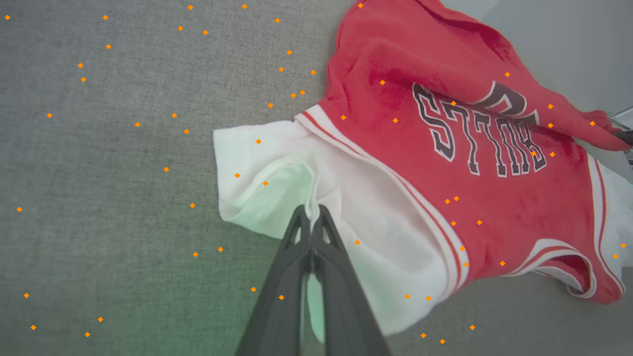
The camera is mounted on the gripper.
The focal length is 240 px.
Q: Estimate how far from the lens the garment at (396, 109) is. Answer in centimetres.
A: 17.0 centimetres
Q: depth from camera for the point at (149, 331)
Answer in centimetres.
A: 10.2 centimetres
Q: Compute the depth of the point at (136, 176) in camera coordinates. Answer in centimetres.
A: 11.4 centimetres
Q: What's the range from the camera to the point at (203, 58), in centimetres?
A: 14.5 centimetres
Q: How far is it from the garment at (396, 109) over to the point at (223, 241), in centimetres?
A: 13.8 centimetres
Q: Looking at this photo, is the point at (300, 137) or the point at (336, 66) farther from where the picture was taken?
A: The point at (336, 66)
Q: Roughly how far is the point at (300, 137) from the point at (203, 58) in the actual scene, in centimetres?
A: 7.8 centimetres
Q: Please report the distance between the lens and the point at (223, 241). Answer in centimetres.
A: 11.9 centimetres
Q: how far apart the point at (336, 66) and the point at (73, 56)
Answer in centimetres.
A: 14.9 centimetres
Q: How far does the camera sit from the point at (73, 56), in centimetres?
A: 12.2 centimetres
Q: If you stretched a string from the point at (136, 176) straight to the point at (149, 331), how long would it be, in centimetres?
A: 7.0 centimetres
